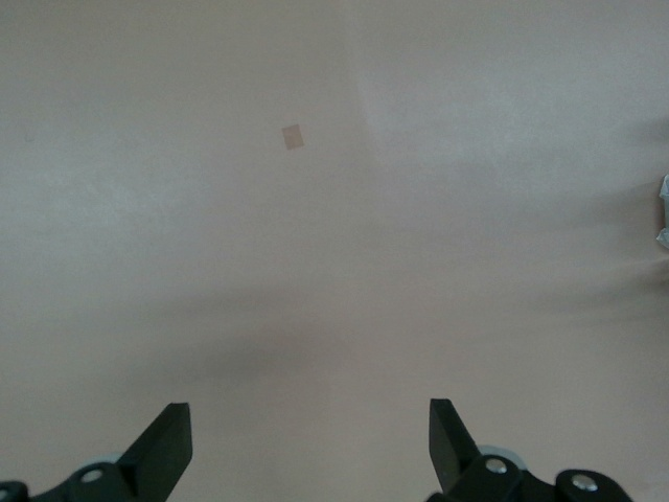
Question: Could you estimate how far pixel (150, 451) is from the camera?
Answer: ~4.6 inches

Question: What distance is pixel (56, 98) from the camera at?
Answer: ~21.4 inches

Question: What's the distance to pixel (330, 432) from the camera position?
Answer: ~23.4 inches

